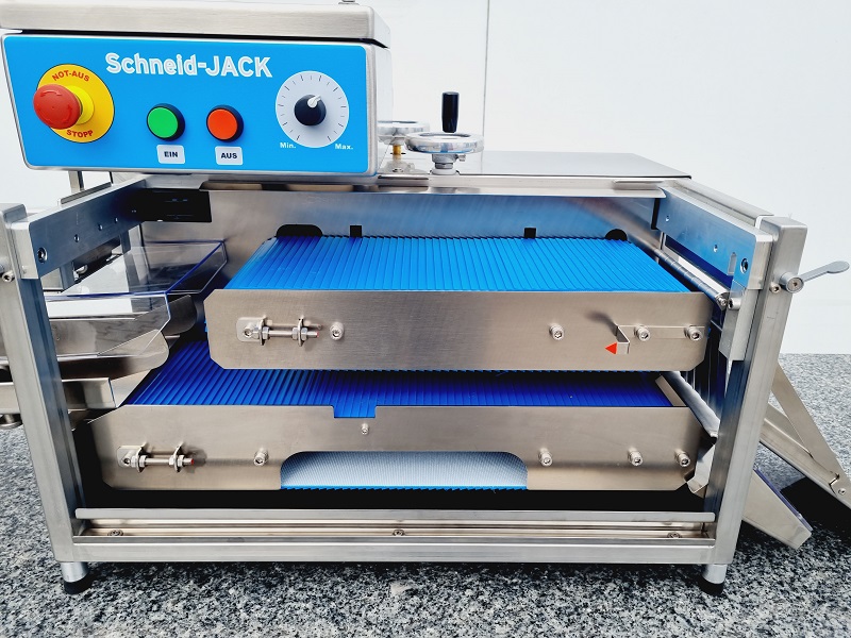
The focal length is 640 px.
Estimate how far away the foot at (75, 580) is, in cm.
60.4
